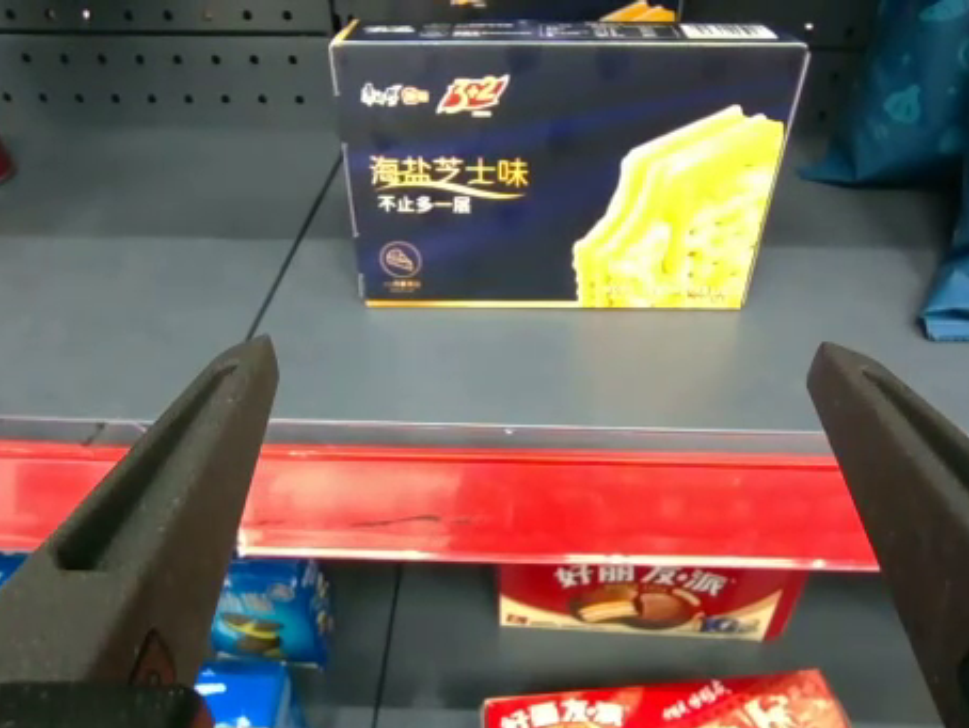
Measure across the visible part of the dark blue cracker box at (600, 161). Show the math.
Physical size ≈ 16.6 cm
Endpoints: (344, 161), (782, 161)
Apparent size = 782 − 344 = 438 px
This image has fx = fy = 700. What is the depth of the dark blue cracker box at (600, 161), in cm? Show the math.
Distance = focal length × physical size / apparent size = 700 × 16.6 / 438 = 26.5 cm
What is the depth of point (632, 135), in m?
0.259
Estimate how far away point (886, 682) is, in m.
0.597
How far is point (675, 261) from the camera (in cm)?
28.8
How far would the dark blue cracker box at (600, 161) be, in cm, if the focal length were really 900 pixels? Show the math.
Distance = focal length × physical size / apparent size = 900 × 16.6 / 438 = 34.1 cm
